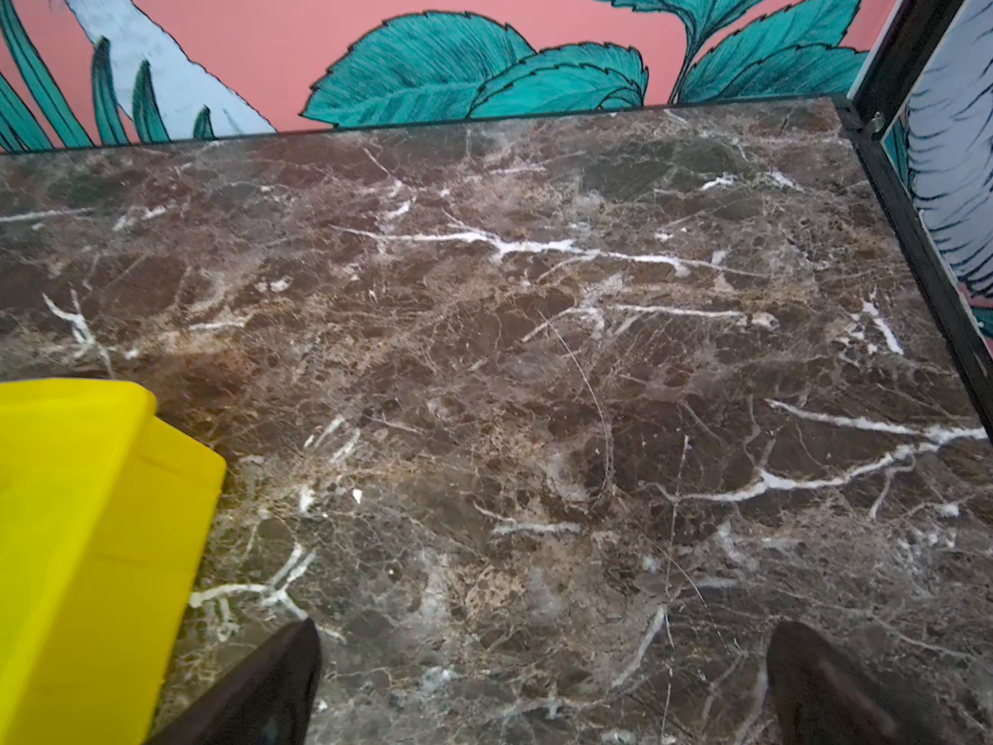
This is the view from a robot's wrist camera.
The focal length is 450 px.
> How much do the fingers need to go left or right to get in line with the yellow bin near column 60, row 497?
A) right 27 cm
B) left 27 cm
B) left 27 cm
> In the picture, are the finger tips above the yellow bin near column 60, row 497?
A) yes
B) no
B) no
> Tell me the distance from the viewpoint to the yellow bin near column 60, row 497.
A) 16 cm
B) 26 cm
B) 26 cm
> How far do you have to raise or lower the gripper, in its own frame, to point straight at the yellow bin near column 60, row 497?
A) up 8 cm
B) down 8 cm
B) down 8 cm
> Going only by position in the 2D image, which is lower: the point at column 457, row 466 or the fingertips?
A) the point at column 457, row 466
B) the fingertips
B) the fingertips
